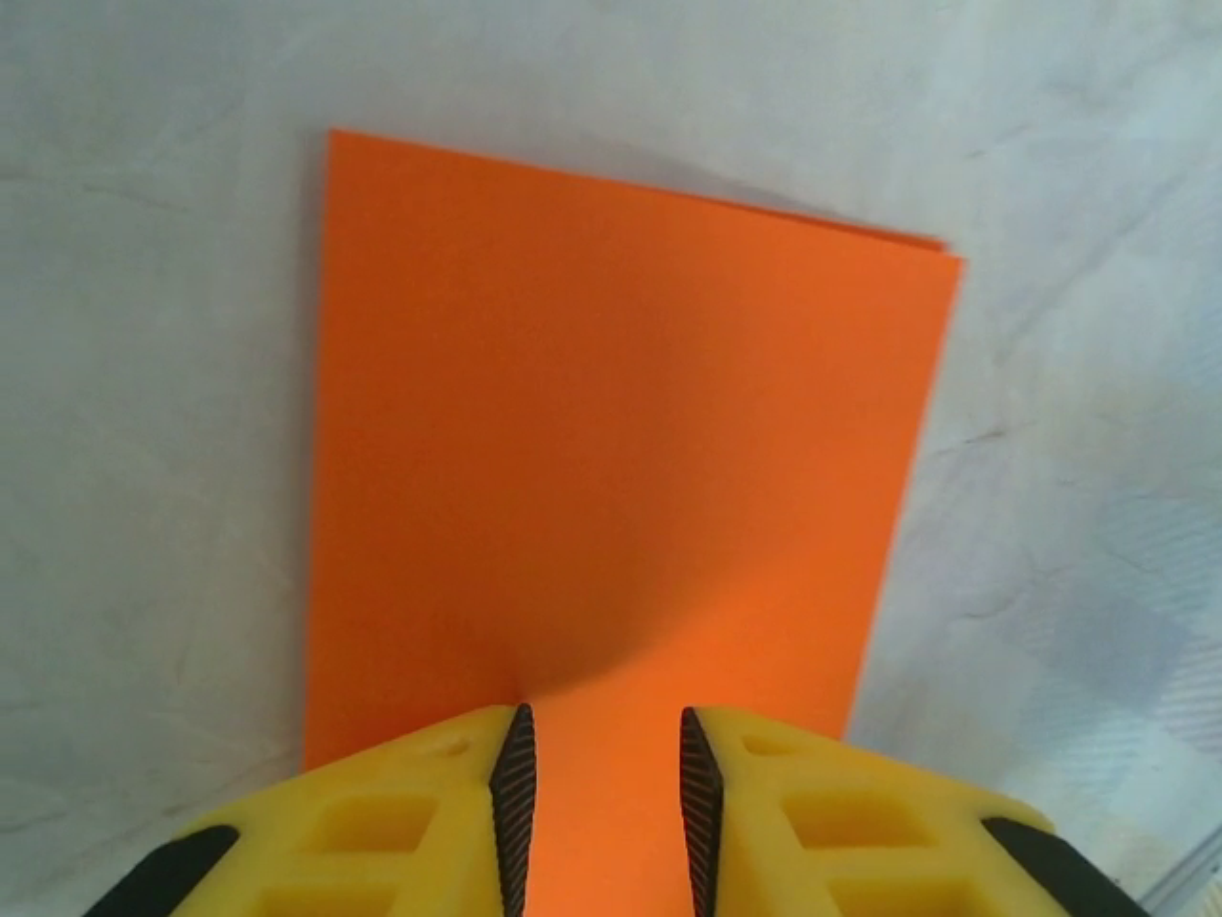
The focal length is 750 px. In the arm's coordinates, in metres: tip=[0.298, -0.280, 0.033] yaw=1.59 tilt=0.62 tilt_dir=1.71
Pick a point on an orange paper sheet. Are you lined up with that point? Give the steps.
Orange paper sheet: at (621, 409)
Spot straight below the gripper: (558, 697)
Error right in the picture: about 0.010 m
Error up in the picture: about 0.039 m
Picture right, in the arm's axes = (cos(yaw), sin(yaw)) = (cos(1.59), sin(1.59)) = (-0.019, 1.000)
Picture up, in the arm's axes = (-sin(yaw), cos(yaw)) = (-1.000, -0.019)
Move = error right * picture right + error up * picture up = 0.010 * (-0.019, 1.000) + 0.039 * (-1.000, -0.019) = (-0.039, 0.009) m
New position = tip + move = (0.298, -0.280) + (-0.039, 0.009) = (0.259, -0.271) m
Distance to move = sqrt((-0.039)^2 + 0.009^2) = 0.040 m
Lined up (within 0.02 m)? 0.040 >= 0.02, so no
